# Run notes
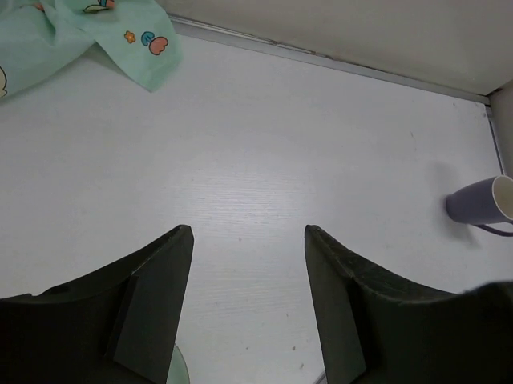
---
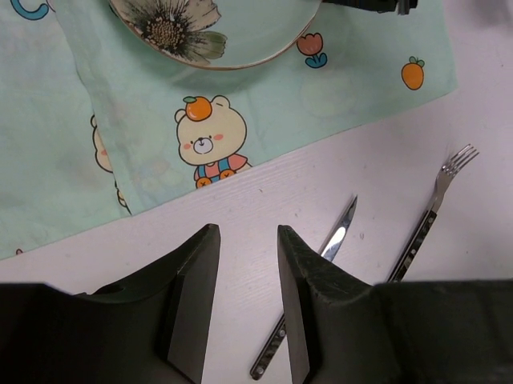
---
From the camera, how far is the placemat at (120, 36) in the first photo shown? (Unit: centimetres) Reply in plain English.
The placemat at (120, 36) in the first photo shown appears at a camera distance of 44.7 cm.

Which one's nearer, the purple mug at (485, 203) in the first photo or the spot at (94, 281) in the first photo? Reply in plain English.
In the depth comparison of the purple mug at (485, 203) in the first photo and the spot at (94, 281) in the first photo, the closer one is the spot at (94, 281) in the first photo.

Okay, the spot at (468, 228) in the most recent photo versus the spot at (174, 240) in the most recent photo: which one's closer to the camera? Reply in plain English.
Looking at the spot at (468, 228) in the most recent photo and the spot at (174, 240) in the most recent photo, what sits nearer the lens is the spot at (174, 240) in the most recent photo.

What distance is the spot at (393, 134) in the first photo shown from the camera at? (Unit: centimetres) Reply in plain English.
The camera sees the spot at (393, 134) in the first photo shown at a depth of 62.1 cm.

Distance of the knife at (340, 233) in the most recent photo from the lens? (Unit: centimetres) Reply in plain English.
The knife at (340, 233) in the most recent photo lies at roughly 36.7 cm from the camera.

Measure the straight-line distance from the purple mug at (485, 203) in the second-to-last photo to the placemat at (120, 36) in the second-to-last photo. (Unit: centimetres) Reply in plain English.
The purple mug at (485, 203) in the second-to-last photo and the placemat at (120, 36) in the second-to-last photo are 65.3 cm apart.

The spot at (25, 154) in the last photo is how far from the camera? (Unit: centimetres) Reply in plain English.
From where the picture was taken, the spot at (25, 154) in the last photo is about 26.3 cm away.

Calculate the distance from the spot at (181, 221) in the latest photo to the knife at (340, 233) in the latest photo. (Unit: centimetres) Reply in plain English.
distance from the spot at (181, 221) in the latest photo to the knife at (340, 233) in the latest photo is roughly 18.2 cm

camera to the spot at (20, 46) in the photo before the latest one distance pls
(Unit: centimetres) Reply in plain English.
Seen from the camera, the spot at (20, 46) in the photo before the latest one lies at a depth of 36.2 cm.

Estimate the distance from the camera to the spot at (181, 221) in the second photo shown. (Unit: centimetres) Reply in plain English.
In camera coordinates, the spot at (181, 221) in the second photo shown has a depth of 30.9 cm.

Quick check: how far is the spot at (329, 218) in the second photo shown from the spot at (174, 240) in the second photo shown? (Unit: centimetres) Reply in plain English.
The segment joining the spot at (329, 218) in the second photo shown and the spot at (174, 240) in the second photo shown has a length of 17.5 cm.

